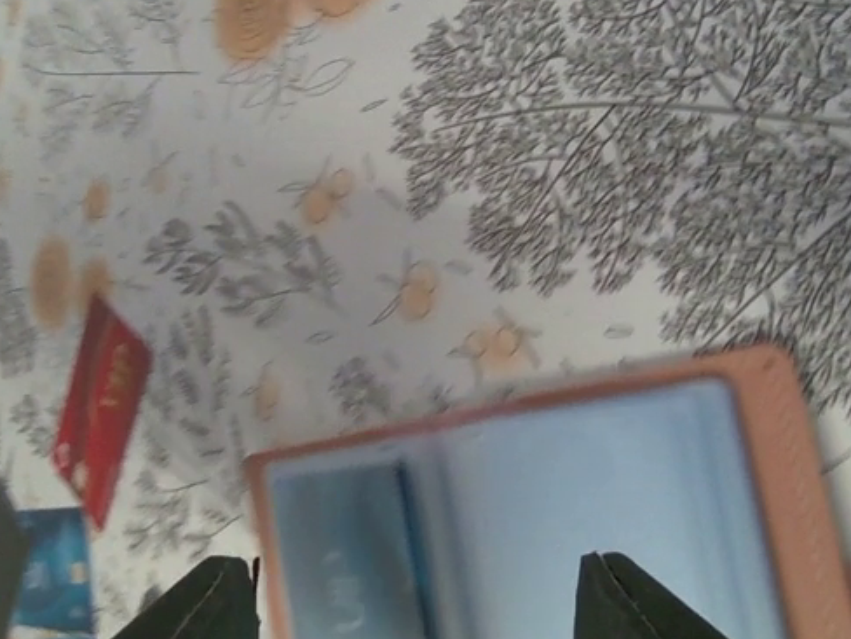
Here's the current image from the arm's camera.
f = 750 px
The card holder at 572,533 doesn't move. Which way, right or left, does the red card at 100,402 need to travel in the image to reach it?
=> right
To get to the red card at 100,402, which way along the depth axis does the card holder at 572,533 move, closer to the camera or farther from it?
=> farther
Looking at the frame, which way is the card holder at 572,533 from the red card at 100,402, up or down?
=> down
